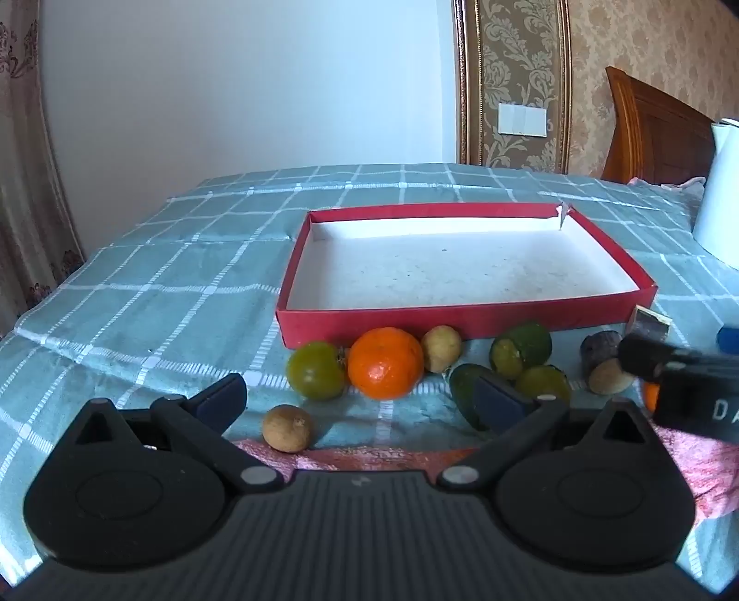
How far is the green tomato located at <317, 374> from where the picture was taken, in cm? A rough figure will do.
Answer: roughly 19 centimetres
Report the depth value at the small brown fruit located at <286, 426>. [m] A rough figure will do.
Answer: roughly 0.16 metres
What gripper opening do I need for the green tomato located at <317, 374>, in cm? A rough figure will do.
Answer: roughly 3 centimetres
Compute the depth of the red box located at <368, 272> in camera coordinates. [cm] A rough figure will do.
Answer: roughly 31 centimetres
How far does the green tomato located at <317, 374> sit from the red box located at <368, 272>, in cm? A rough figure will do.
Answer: roughly 15 centimetres
